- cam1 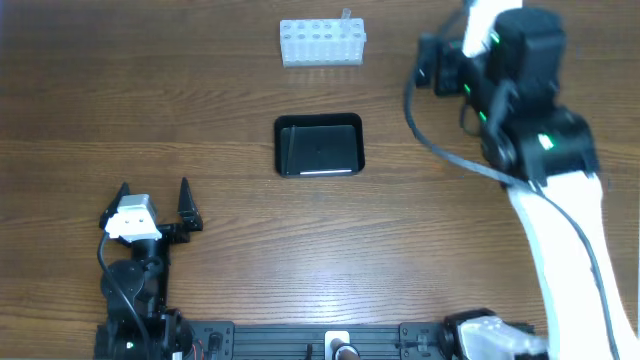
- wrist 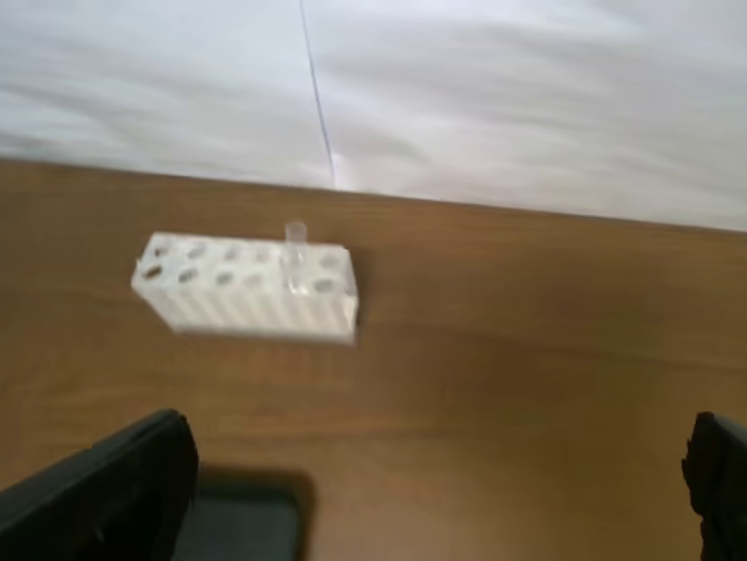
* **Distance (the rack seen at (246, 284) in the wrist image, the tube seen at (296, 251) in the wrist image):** 0.050 meters
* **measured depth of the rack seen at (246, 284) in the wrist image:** 0.434 meters
